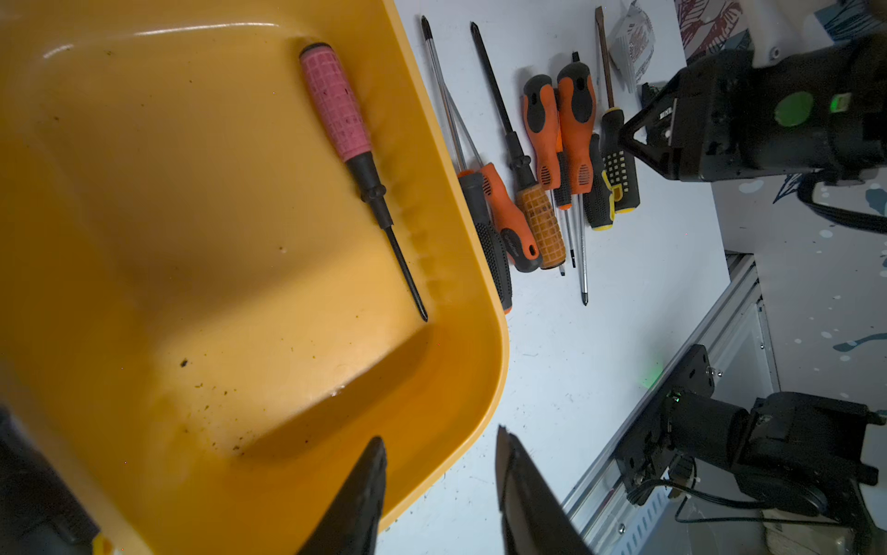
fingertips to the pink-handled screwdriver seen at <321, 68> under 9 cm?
Nope
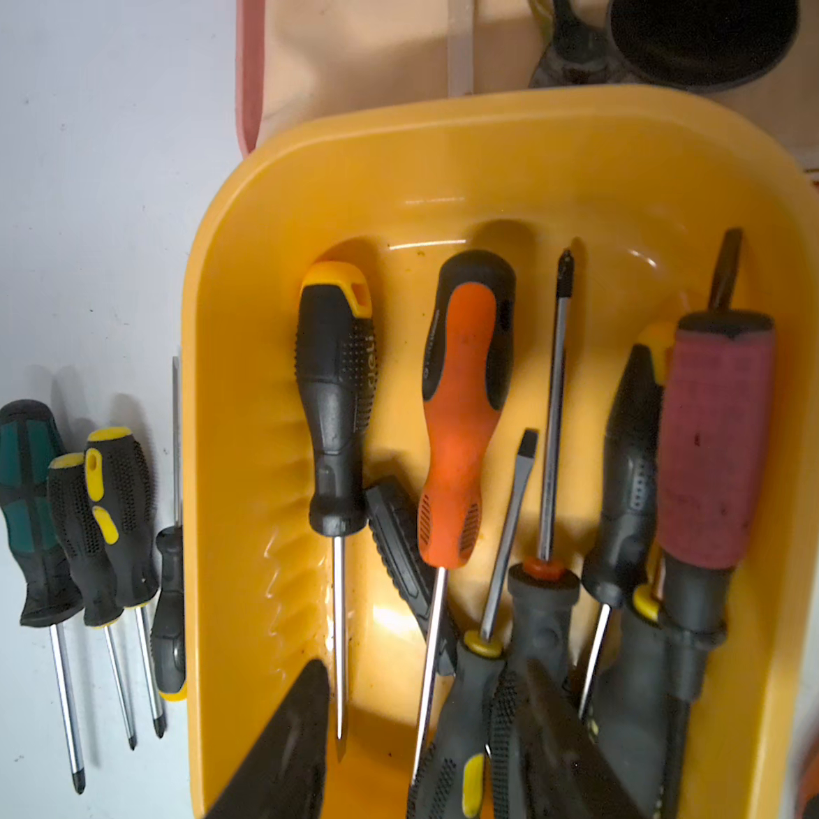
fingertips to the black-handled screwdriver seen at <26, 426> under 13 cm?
Nope
